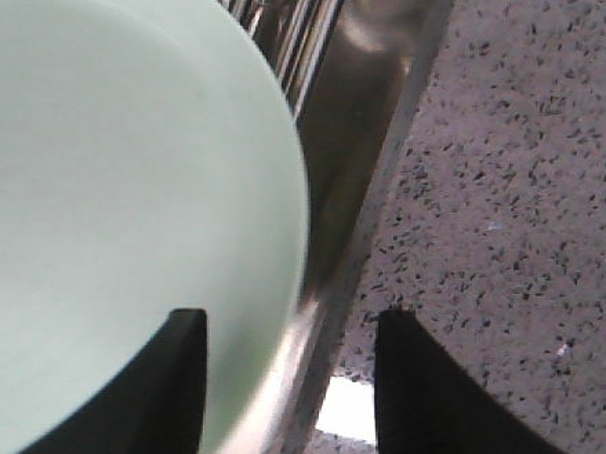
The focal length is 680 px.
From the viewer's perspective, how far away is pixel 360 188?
18.8 cm

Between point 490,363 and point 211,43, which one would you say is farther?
point 490,363

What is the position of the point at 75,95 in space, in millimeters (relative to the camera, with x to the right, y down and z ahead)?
(-61, -35, 182)

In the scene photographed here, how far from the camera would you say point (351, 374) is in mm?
185

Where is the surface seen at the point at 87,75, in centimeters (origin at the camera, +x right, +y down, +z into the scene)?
(-5.7, -4.1, 18.1)

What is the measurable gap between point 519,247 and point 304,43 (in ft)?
0.280

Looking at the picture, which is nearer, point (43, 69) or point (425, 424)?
point (425, 424)

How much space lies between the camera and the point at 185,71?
179 millimetres

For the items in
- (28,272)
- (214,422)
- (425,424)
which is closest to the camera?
(425,424)

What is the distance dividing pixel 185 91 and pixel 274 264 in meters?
0.052

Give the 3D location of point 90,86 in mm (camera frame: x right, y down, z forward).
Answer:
(-57, -38, 181)

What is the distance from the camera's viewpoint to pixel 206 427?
16.2cm

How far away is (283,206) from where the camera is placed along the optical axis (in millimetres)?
170

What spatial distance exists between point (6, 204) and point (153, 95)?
1.93 inches

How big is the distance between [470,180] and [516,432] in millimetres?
114

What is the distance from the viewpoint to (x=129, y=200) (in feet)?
0.611

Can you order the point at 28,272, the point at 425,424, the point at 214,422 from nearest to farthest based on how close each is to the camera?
the point at 425,424, the point at 214,422, the point at 28,272

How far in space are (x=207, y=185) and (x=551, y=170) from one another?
0.316 feet

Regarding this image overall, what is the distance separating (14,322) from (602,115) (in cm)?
17.2

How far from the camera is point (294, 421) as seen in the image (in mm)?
185

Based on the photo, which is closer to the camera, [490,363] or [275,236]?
[275,236]

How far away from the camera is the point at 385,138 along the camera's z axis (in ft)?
0.608

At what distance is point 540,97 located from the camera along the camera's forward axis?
19.1cm
